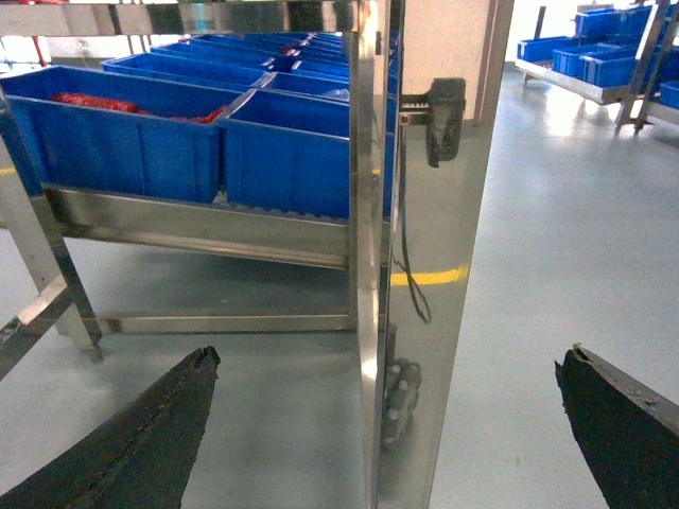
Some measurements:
- farther of pixel <123, 212> and pixel <574, 351>: pixel <123, 212>
- distance from camera to pixel <303, 150> (inches): 32.9
- greater camera distance (pixel <318, 207>, pixel <163, 442>): pixel <318, 207>
- depth reading for pixel <333, 221> (inches): 34.6
- pixel <125, 418> distance from viewpoint (inches): 3.0
- 3D dist pixel <163, 442> to pixel <125, 418> (inches): 0.3
- pixel <574, 351> distance from pixel <123, 212> (inches): 35.4
